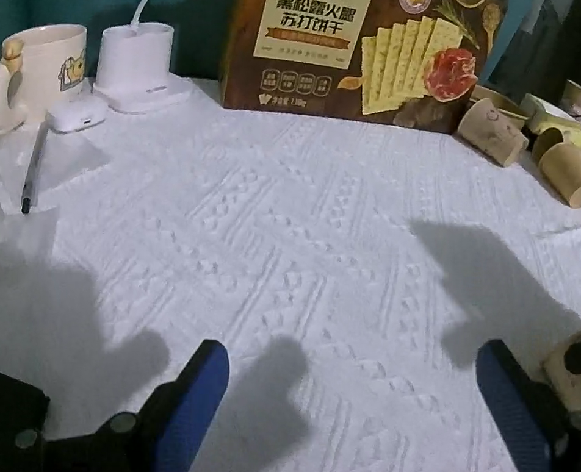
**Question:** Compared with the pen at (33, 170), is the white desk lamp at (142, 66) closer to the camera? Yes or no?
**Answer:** no

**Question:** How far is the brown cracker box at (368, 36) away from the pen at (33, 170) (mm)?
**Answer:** 360 mm

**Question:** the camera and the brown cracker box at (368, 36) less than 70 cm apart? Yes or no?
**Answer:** yes

